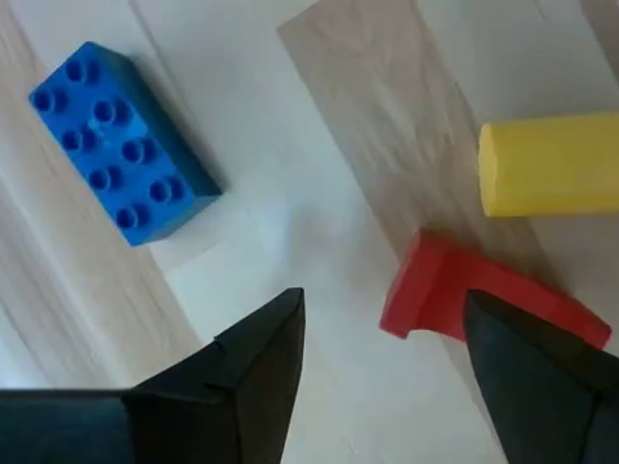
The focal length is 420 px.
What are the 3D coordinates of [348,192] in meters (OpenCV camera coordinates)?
(0.015, -0.014, 0.152)

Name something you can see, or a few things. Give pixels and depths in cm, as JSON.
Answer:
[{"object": "red block", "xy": [448, 286], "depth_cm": 12.6}, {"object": "yellow cylinder block", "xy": [602, 160], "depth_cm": 10.4}, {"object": "blue studded block", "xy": [124, 142], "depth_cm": 14.5}]

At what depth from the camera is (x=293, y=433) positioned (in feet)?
0.56

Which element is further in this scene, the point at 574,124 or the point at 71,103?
the point at 71,103

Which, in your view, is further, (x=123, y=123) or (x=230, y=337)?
(x=123, y=123)

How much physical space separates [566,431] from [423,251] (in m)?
0.07

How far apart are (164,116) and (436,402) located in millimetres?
149

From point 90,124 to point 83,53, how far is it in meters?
0.02

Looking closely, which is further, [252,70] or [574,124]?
[252,70]

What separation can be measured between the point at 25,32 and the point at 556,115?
0.20 metres

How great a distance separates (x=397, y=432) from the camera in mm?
159

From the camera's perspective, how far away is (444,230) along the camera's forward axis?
0.476ft

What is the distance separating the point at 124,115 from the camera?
148 millimetres

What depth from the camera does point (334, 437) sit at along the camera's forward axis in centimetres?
16.6

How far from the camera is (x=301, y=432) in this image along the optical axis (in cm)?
16.9

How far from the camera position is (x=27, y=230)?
0.616 feet

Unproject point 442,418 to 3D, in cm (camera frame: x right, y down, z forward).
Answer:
(5.1, 7.1, 15.4)

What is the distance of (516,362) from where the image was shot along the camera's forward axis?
0.07m
